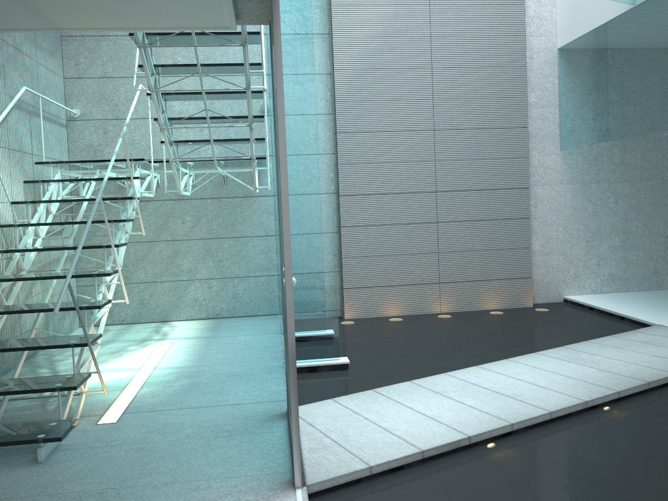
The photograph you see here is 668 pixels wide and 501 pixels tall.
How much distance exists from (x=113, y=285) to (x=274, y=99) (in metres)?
1.91

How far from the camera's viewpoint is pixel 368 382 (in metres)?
3.72

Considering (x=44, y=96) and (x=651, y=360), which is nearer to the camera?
(x=651, y=360)

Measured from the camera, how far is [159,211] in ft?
18.8

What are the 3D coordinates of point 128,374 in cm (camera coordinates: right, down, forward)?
(-140, 98, 393)

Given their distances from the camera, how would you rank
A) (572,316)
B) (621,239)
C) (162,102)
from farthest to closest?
1. (621,239)
2. (572,316)
3. (162,102)

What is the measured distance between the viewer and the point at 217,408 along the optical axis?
3195 mm

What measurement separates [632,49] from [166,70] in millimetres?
3833

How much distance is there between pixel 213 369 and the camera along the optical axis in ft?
13.0

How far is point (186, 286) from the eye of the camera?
578cm

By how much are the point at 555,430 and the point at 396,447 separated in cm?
85

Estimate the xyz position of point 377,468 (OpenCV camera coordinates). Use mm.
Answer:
(181, 993, 2417)

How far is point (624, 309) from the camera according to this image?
5408 millimetres

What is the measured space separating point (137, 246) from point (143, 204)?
42 centimetres

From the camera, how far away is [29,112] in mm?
4725

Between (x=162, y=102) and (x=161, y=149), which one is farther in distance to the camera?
(x=161, y=149)

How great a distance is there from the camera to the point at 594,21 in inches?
214

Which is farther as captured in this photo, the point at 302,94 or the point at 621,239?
the point at 621,239

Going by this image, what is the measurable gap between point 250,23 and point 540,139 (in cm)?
412

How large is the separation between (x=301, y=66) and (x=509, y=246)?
3144 mm

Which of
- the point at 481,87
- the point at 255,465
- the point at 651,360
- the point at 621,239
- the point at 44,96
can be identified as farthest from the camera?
the point at 621,239

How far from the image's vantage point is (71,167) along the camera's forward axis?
16.4 ft

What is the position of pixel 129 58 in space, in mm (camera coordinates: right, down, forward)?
(-1994, -1678, 5638)
